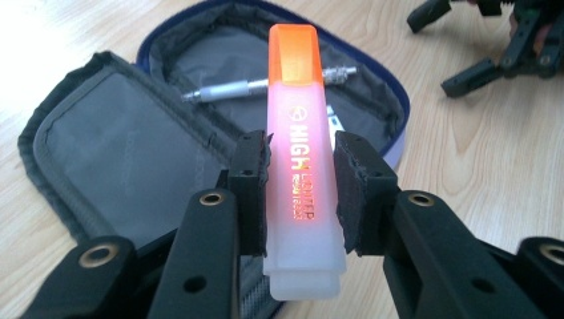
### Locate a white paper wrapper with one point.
no white paper wrapper in this image

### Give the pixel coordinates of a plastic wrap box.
plastic wrap box not found

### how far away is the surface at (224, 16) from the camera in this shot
approx. 0.273 meters

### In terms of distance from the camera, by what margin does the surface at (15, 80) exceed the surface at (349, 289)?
approx. 0.079 meters

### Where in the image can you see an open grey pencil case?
(120, 153)

